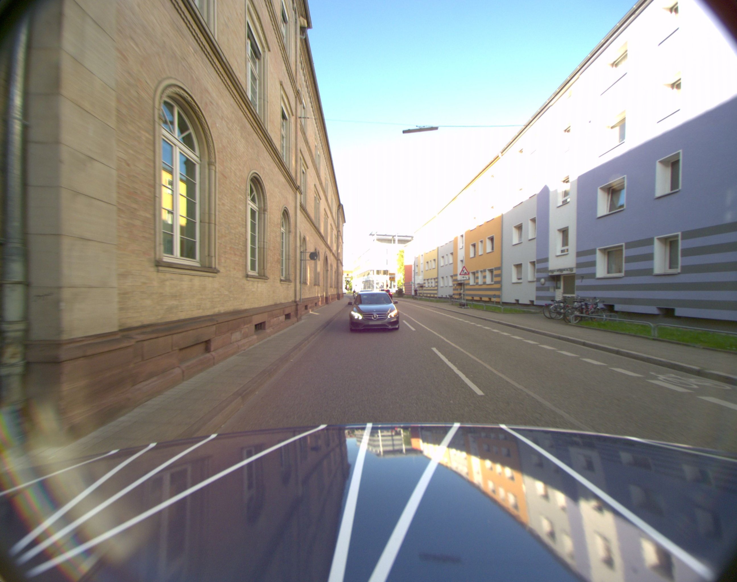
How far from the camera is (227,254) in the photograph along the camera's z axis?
5583 millimetres

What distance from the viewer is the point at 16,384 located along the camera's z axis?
216cm

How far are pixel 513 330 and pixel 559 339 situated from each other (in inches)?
85.7

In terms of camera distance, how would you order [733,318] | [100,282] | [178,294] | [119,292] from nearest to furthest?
1. [100,282]
2. [119,292]
3. [178,294]
4. [733,318]

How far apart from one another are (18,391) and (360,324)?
7296 mm

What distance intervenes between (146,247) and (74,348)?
148cm

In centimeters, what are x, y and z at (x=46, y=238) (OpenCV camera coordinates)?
(-285, -48, 228)

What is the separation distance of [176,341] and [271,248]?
5067mm

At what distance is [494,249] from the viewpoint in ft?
70.5

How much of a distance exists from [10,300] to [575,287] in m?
18.0

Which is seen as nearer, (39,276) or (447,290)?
(39,276)

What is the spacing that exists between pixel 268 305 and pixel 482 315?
1269 cm

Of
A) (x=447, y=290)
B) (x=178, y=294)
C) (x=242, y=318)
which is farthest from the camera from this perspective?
(x=447, y=290)

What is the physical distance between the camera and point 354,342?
27.0 feet

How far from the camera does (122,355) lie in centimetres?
300

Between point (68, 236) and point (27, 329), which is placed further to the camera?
point (68, 236)

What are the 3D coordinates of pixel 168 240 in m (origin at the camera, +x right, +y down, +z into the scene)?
(-3.24, -0.85, 4.16)

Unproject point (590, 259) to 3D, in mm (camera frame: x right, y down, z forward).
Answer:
(10313, -1638, 12120)

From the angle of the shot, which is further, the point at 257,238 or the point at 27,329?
the point at 257,238

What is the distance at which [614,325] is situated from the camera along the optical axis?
32.4 ft

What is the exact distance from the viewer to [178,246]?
444 centimetres

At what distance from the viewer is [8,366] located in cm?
223

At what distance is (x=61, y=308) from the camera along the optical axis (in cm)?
240
